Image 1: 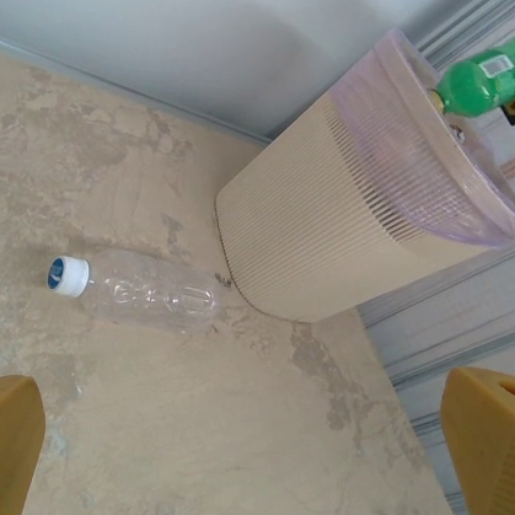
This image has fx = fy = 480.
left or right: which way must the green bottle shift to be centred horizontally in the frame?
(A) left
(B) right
A
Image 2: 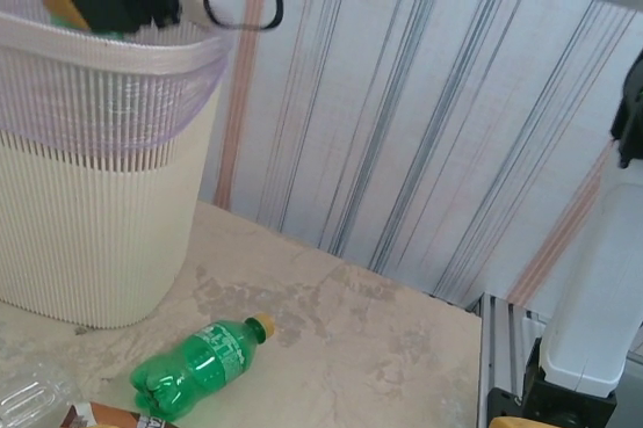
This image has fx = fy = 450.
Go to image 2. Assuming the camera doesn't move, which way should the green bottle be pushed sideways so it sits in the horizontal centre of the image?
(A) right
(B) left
A
